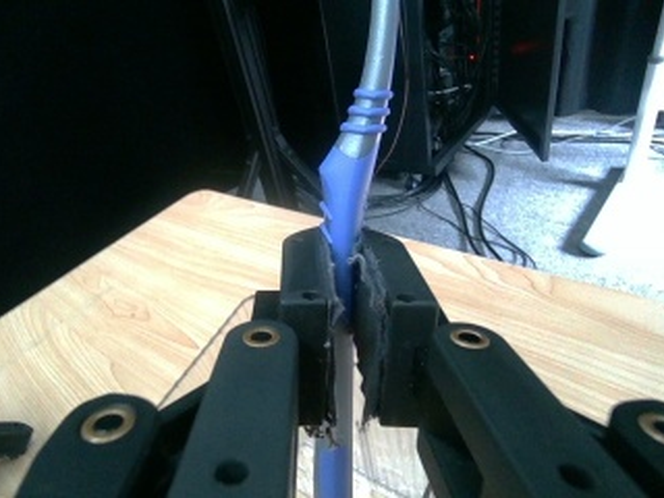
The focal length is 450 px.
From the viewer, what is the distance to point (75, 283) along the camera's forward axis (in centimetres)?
46.5

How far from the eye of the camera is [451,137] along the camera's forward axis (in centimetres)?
171.9

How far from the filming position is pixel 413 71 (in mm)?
1427

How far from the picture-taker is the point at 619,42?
1659 mm

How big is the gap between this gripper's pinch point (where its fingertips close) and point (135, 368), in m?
0.299

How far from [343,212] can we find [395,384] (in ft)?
0.118

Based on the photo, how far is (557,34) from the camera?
4.128 feet

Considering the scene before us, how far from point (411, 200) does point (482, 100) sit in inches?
21.72

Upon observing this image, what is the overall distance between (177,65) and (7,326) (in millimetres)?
957

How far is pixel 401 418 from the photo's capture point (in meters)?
0.082

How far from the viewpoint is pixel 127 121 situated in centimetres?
109.2

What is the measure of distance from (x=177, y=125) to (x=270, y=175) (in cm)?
37.0

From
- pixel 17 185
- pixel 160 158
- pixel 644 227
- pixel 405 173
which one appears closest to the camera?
pixel 17 185

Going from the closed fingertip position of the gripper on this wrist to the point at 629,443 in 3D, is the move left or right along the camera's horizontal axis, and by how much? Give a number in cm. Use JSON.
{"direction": "right", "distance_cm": 3.7}

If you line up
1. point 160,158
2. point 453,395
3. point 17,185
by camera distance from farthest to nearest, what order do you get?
point 160,158 > point 17,185 > point 453,395

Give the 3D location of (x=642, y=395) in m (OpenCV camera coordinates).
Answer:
(0.175, 0.083, 0.270)

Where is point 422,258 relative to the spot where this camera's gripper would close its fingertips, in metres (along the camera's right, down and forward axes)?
(0.078, 0.002, 0.288)

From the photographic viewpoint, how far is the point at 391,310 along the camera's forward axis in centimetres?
7.6

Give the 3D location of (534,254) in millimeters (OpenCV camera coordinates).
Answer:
(560, 14, 1306)

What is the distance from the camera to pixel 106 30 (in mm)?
989

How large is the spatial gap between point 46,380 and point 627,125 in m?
2.062

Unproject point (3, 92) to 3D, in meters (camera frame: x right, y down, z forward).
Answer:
(-0.658, -0.314, 0.843)

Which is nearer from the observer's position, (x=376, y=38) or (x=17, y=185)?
(x=376, y=38)

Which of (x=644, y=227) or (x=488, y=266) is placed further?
(x=644, y=227)

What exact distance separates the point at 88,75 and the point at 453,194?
1191mm

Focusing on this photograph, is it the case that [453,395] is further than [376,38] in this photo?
No

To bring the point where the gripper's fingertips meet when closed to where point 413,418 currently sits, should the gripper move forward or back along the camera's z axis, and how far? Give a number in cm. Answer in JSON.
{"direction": "back", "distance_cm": 3.0}
